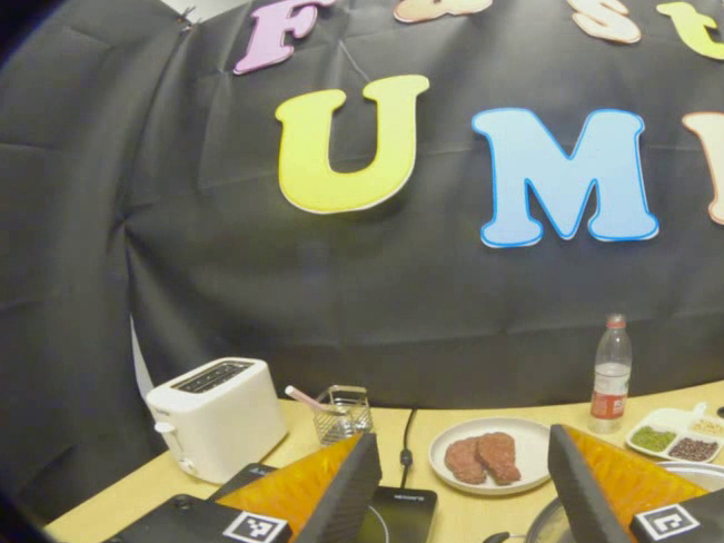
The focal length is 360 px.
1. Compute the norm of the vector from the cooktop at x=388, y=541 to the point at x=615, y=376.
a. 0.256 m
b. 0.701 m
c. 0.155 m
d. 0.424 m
d
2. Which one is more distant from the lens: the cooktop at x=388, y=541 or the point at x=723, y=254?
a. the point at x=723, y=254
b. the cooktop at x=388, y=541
a
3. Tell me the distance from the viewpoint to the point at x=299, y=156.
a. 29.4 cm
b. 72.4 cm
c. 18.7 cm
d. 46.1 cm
b
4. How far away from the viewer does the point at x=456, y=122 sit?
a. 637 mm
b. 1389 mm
a
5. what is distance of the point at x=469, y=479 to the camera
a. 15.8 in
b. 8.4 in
a
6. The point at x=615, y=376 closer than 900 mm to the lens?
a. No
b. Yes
b
